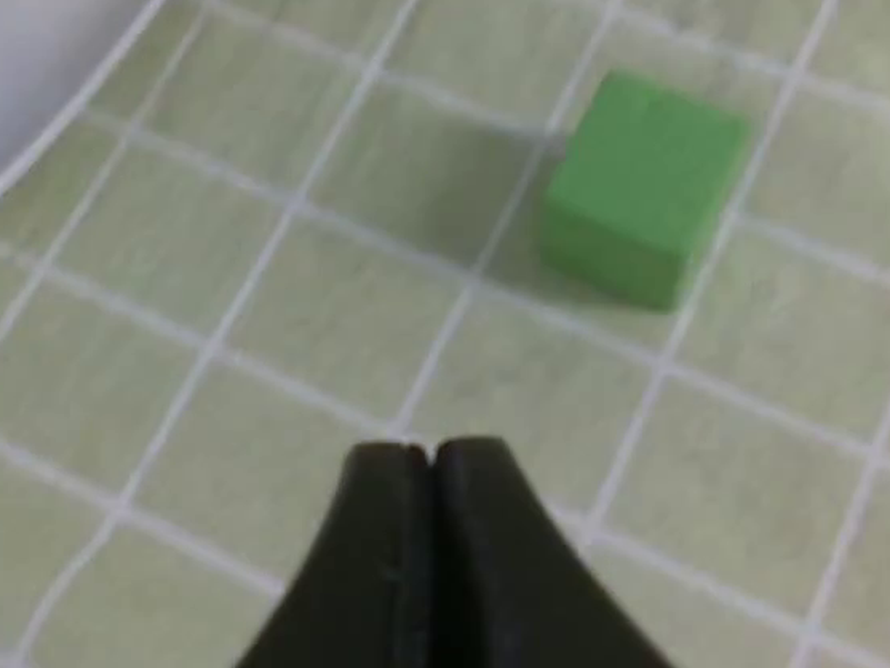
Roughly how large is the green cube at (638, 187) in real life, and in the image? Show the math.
Actual span ≈ 4.9 cm
Opposite edges: (599, 288), (676, 93)
Span in the image = √((676 − 599)² + (288 − 93)²) = 210 px
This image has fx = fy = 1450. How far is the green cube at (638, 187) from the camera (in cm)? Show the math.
Distance from the camera = focal length × actual span ÷ span in the image = 1450 × 4.9 ÷ 210 = 33.8 cm
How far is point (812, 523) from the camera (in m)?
0.315
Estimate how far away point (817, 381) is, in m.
0.329
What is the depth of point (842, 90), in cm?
36.0
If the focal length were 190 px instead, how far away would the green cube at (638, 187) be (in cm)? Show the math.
Distance from the camera = focal length × actual span ÷ span in the image = 190 × 4.9 ÷ 210 = 4.4 cm
